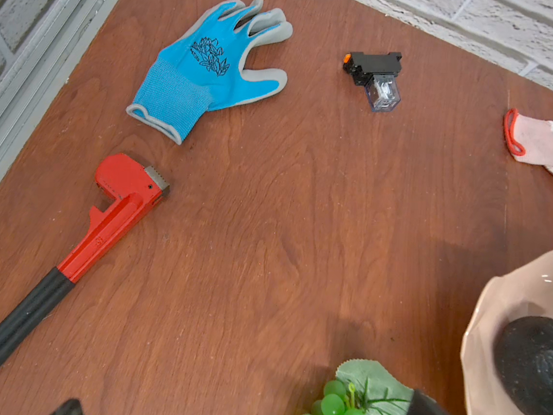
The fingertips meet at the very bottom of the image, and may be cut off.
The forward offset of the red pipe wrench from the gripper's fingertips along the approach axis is 0.221 meters.
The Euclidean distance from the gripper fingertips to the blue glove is 0.333 meters.
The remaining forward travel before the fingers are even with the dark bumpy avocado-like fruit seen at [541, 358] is 0.143 meters.
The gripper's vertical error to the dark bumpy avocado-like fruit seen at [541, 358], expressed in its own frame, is 0.143 meters down.
